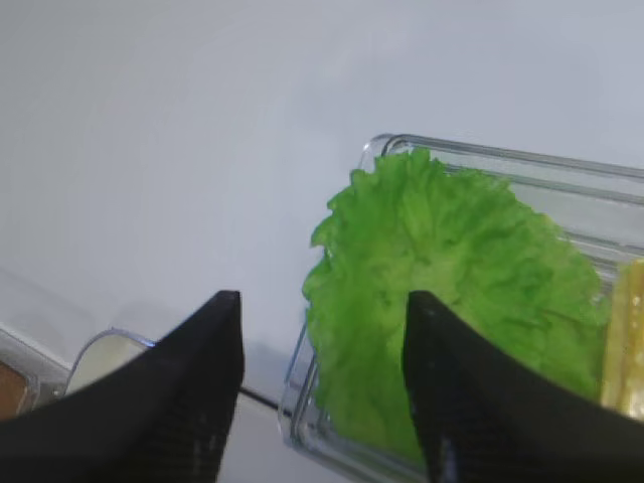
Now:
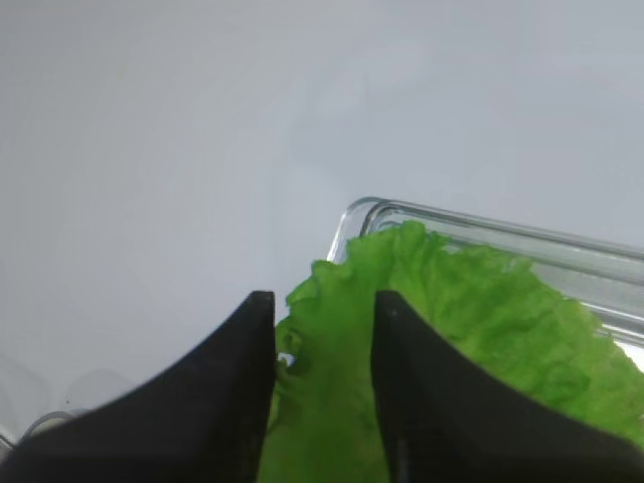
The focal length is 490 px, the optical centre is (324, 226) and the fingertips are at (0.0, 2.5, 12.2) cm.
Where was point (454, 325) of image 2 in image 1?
[450, 231]
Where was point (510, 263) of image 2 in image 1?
[493, 183]
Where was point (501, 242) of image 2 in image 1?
[487, 165]
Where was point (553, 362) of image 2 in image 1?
[525, 259]
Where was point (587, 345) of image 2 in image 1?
[550, 247]
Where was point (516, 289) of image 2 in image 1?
[498, 204]
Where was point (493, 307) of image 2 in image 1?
[480, 218]
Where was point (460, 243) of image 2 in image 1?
[456, 167]
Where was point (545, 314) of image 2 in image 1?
[520, 224]
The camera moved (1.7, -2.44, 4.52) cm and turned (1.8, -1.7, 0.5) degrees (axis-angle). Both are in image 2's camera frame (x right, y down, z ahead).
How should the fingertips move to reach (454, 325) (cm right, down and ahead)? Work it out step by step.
Same point in image 1: (450, 231)
Lens distortion: small
Without the rotation = (450, 231) rotated by (-1.8, 1.7, -0.5) degrees = (466, 245)
Parallax in y = 245 - 325 = -80 px
Pixels from centre = 245 - 226 = 19 px
Depth = (focal length × move down - pixels from centre × move ahead) / parallax = (490 × (-2.44) - 19 × 4.52) / (-80) = (-1195.6 - 85.88) / (-80) = -1281.48 / (-80) = 16.0 cm
Right of the camera = (x - centre x) × depth / focal length = (454 - 324) × 16.0 / 490 = 4.2 cm
Down from the camera = (y - centre y) × depth / focal length = (325 - 226) × 16.0 / 490 = 3.2 cm
From the fingertips = (right, down, depth) - fingertips = (4.2, 3.2, 16.0) - (0.0, 2.5, 12.2) = (4.2, 0.7, 3.8) cm
Between the fingers? no
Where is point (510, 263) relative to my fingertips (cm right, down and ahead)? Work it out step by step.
Same point in image 1: (493, 183)
Lens distortion: small
Without the rotation = (493, 183) rotated by (-1.8, 1.7, -0.5) degrees = (509, 197)
Parallax in y = 197 - 263 = -66 px
Pixels from centre = 197 - 226 = -29 px
Depth = (focal length × move down - pixels from centre × move ahead) / parallax = (490 × (-2.44) - (-29) × 4.52) / (-66) = (-1195.6 - (-131.08)) / (-66) = -1064.52 / (-66) = 16.1 cm
Right of the camera = (x - centre x) × depth / focal length = (510 - 324) × 16.1 / 490 = 6.1 cm
Down from the camera = (y - centre y) × depth / focal length = (263 - 226) × 16.1 / 490 = 1.2 cm
From the fingertips = (right, down, depth) - fingertips = (6.1, 1.2, 16.1) - (0.0, 2.5, 12.2) = (6.1, -1.3, 3.9) cm
Between the fingers? no
